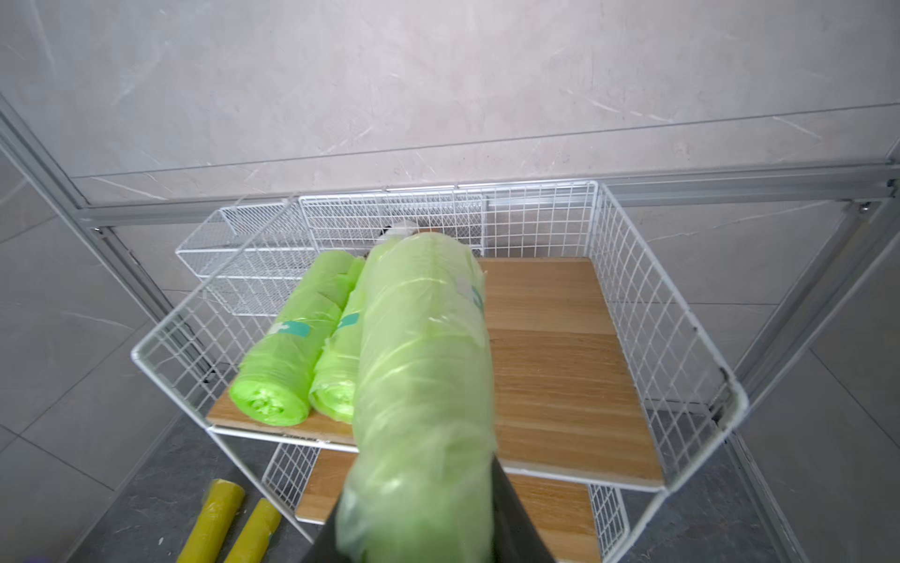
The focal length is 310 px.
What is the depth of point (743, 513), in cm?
47.5
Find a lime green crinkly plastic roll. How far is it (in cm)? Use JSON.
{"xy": [278, 376], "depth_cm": 19.0}
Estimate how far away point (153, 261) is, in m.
0.67
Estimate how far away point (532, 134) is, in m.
0.39
